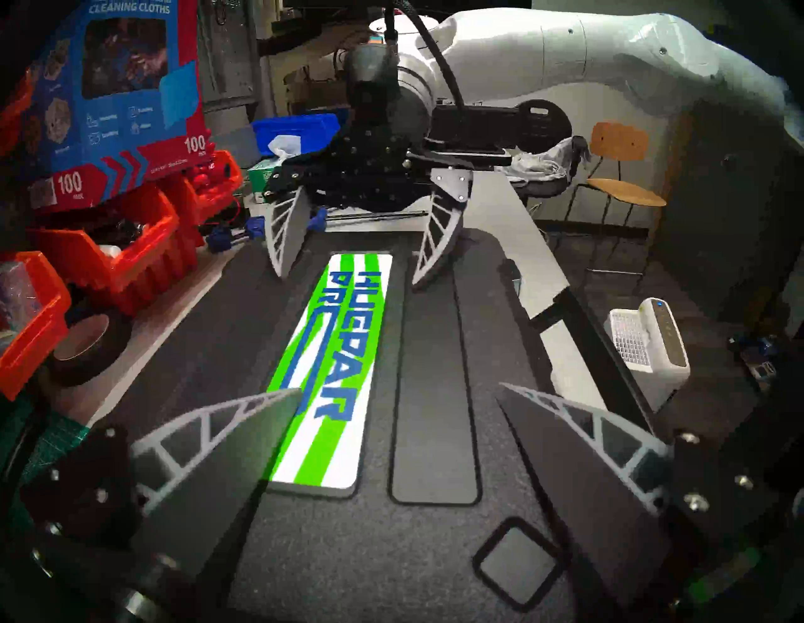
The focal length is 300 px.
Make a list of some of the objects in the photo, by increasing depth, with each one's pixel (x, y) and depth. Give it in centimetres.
orange plastic bin: [129, 281], 25.8 cm
blue clamp: [221, 239], 47.2 cm
blue clamp: [317, 223], 49.9 cm
blue plastic bin: [315, 132], 64.8 cm
white plastic bag: [285, 147], 65.1 cm
white air purifier: [648, 338], 97.1 cm
wooden chair: [621, 143], 169.2 cm
black office chair: [547, 124], 171.9 cm

